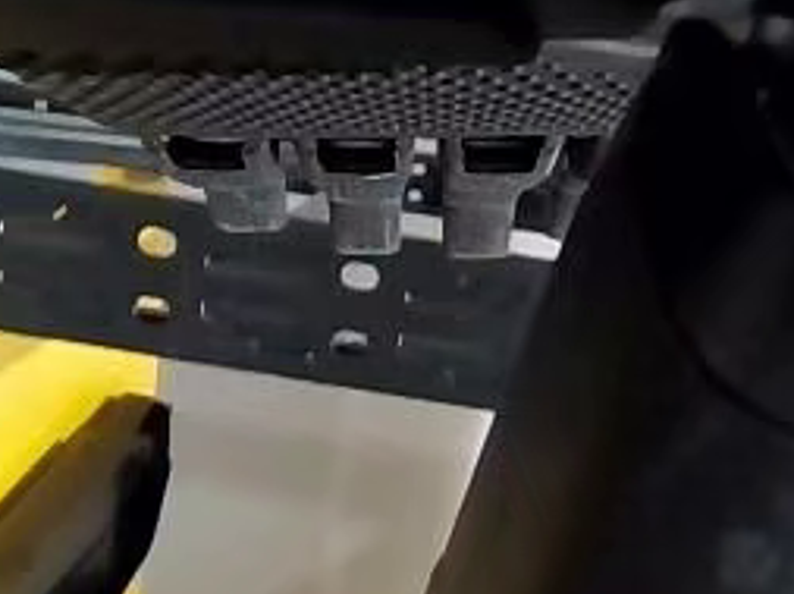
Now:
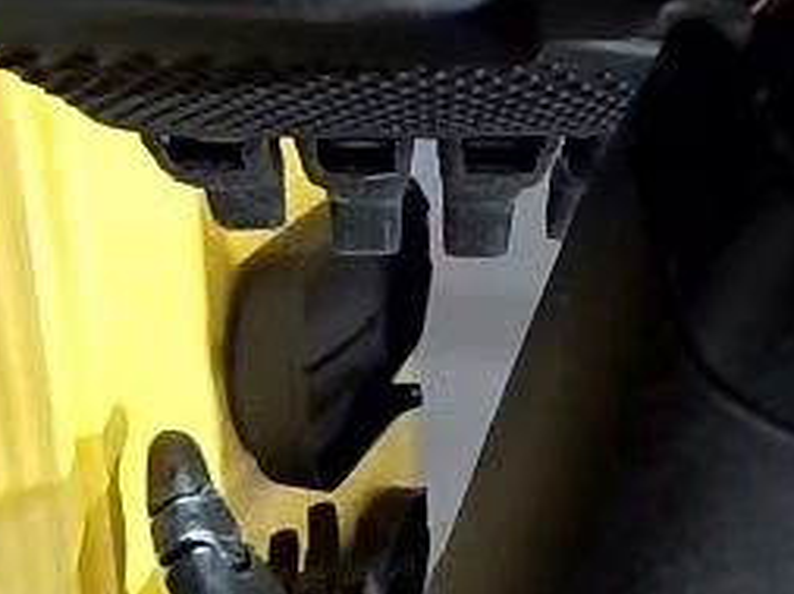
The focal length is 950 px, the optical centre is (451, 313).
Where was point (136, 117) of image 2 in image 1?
on the gripper
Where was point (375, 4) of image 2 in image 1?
on the gripper
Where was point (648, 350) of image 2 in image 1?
on the gripper
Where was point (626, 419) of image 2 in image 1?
on the gripper
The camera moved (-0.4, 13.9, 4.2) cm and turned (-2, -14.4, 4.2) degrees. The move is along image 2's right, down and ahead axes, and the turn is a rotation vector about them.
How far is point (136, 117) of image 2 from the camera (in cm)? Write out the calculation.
In image 1: it moves with the camera, so can't triangulate
Depth ≈ 9.0 cm
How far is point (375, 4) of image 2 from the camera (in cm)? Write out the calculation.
In image 1: it moves with the camera, so can't triangulate
Depth ≈ 6.4 cm
